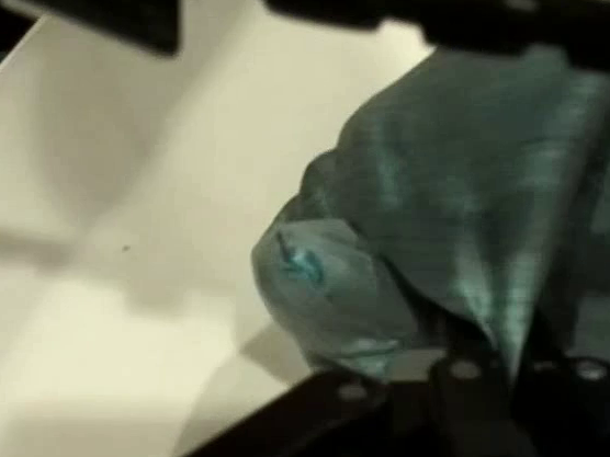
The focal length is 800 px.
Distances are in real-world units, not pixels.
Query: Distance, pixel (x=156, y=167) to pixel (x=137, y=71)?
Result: It comes to 0.055 meters.
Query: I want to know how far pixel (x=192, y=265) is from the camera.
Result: Close to 0.282 meters.
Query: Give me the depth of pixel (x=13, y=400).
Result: It's roughly 0.247 meters from the lens.
